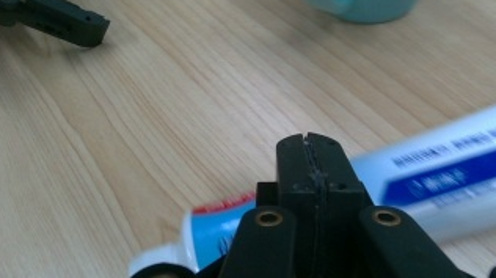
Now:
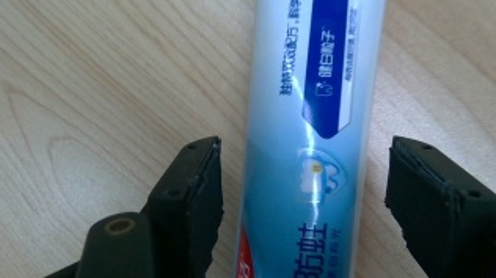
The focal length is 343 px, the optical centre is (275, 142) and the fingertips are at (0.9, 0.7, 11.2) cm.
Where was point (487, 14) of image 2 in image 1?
out of view
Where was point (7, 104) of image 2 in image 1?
[159, 240]
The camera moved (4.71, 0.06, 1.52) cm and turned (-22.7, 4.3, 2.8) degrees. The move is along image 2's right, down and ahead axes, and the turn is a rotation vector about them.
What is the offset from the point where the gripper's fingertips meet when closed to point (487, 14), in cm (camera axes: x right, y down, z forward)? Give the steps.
Match in image 1: out of view, so can't triangulate
Estimated depth ≈ 12.7 cm
Right of the camera = (x - centre x) · depth / focal length = (487 - 275) · 12.7 / 343 = 7.8 cm
Down from the camera = (y - centre y) · depth / focal length = (14 - 142) · 12.7 / 343 = -4.7 cm
From the fingertips = (right, down, depth) - fingertips = (7.8, -4.7, 12.7) - (0.9, 0.7, 11.2) = (6.9, -5.4, 1.5) cm
Between the fingers? no
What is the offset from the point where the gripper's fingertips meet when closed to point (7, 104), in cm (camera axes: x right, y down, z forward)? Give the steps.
Match in image 1: (159, 240)
Lens distortion: small
Without the rotation = (159, 240) rotated by (22.7, -4.3, -2.8) degrees = (136, 108)
Parallax in x = 136 - 7 = 129 px
Pixels from centre = 136 - 275 = -139 px
Depth = (focal length · move right - pixels from centre · move ahead) / parallax = (343 · 4.71 - (-139) · 1.52) / 129 = (1615.53 - (-211.28)) / 129 = 1826.81 / 129 = 14.2 cm
Right of the camera ≈ -11.3 cm
Down from the camera ≈ -1.6 cm
From the fingertips = (right, down, depth) - fingertips = (-11.3, -1.6, 14.2) - (0.9, 0.7, 11.2) = (-12.2, -2.3, 3.0) cm
Between the fingers? no
